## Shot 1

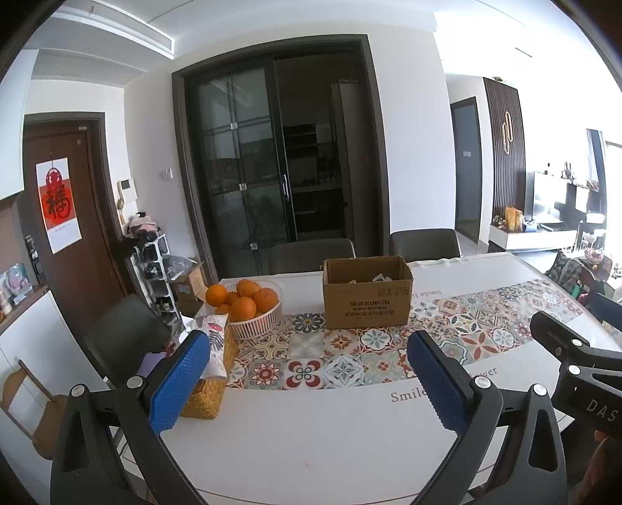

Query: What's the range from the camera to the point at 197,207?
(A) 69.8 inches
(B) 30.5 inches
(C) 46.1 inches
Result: A
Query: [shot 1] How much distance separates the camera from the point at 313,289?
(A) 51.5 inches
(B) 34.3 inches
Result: B
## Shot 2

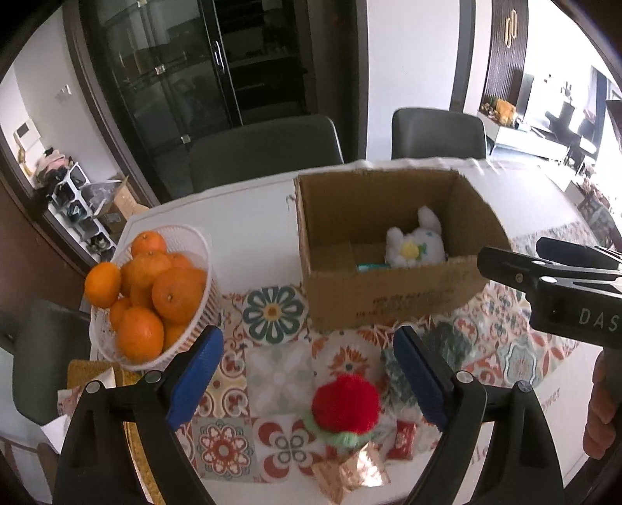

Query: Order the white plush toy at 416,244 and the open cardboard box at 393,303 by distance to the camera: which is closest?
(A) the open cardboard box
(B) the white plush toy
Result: A
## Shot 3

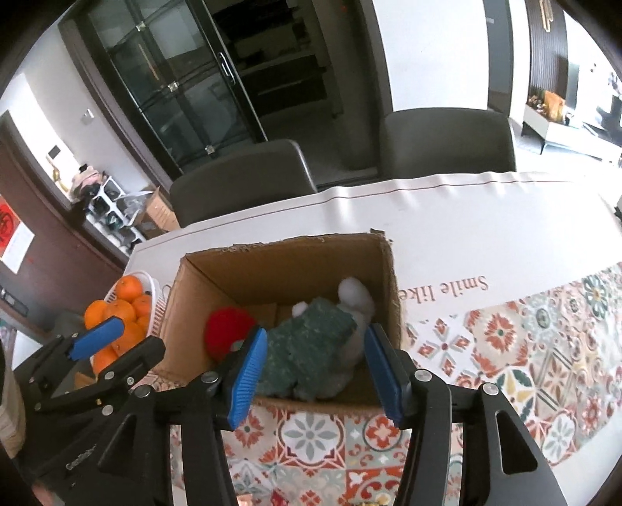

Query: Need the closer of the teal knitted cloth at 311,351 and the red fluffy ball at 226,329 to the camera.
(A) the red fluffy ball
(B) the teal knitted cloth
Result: B
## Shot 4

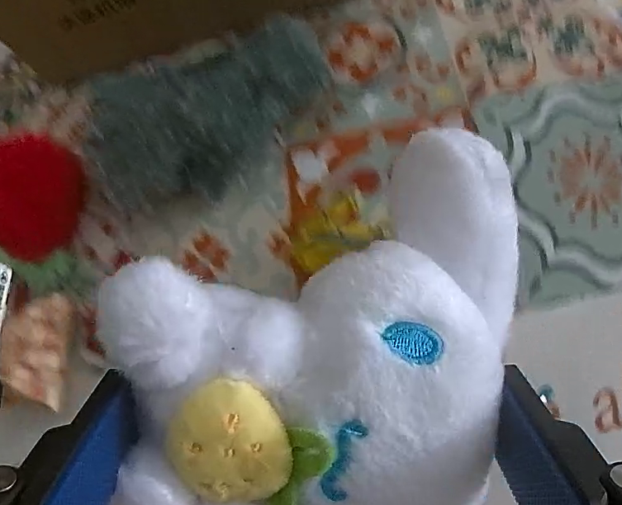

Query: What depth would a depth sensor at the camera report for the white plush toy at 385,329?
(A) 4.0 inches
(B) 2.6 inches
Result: A
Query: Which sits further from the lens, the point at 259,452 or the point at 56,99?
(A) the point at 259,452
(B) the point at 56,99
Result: B
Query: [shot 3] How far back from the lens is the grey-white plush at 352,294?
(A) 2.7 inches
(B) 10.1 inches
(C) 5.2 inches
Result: B
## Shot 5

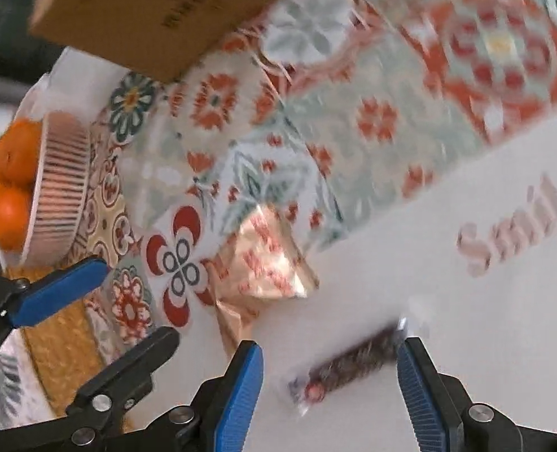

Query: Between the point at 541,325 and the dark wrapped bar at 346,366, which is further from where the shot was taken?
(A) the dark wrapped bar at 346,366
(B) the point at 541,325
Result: A
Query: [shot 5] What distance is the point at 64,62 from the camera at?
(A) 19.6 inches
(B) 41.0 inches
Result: A
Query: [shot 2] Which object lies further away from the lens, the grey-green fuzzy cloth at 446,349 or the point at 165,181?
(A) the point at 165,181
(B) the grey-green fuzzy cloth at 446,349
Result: A
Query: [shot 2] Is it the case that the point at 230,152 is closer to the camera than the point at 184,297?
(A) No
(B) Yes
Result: A
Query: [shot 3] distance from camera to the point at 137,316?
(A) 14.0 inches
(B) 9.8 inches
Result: A
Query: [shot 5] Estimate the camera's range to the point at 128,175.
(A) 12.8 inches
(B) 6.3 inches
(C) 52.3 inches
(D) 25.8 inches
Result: A
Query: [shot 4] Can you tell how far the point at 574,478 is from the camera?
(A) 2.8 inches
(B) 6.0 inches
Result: A
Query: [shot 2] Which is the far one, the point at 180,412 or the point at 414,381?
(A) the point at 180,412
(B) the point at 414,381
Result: B
